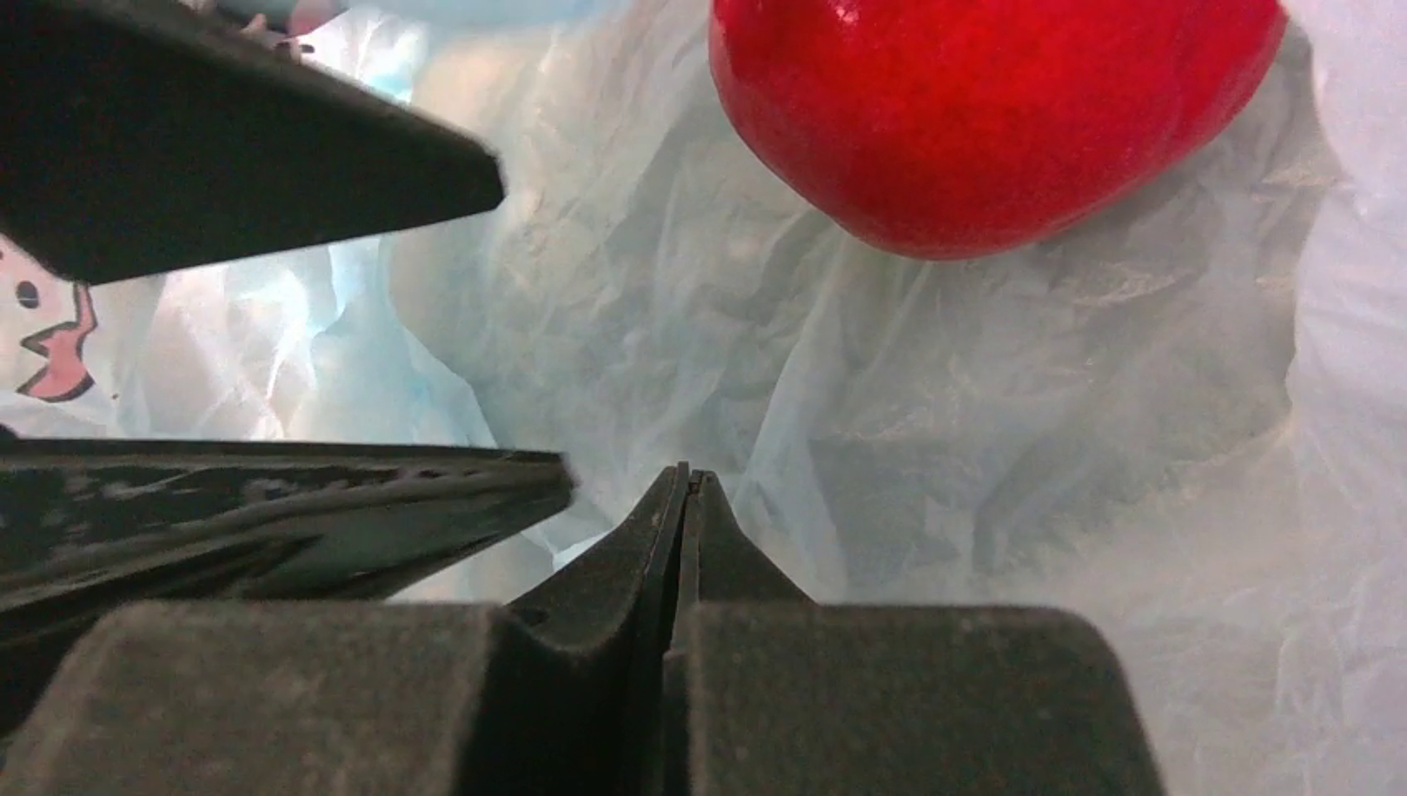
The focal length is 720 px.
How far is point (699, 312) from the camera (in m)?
0.172
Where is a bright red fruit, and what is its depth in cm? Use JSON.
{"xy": [959, 120], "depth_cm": 8.7}
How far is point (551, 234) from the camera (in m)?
0.202
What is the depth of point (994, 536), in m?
0.132
